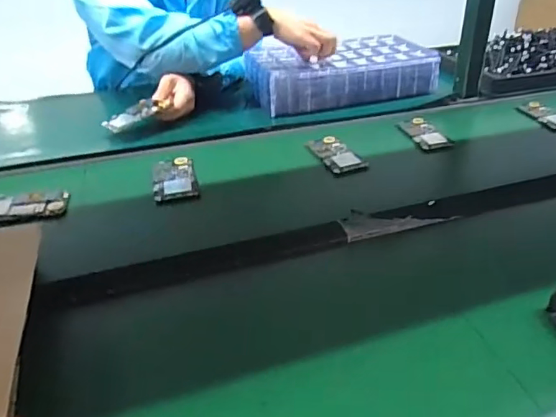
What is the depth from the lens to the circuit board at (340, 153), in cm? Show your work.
Edge pixels: (306, 144), (368, 167)
Real size across the view ≈ 11.5 cm
Size in the image = √((368 - 306)² + (167 - 144)²) = 66 px
Focal length ≈ 500 px
Distance = focal length · real size / size in the image = 500 · 11.5 / 66 = 87.1 cm
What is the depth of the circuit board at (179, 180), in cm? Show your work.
Edge pixels: (152, 183), (198, 183)
Real size across the view ≈ 7.3 cm
Size in the image = 198 - 152 = 46 px
Distance = focal length · real size / size in the image = 500 · 7.3 / 46 = 79.3 cm
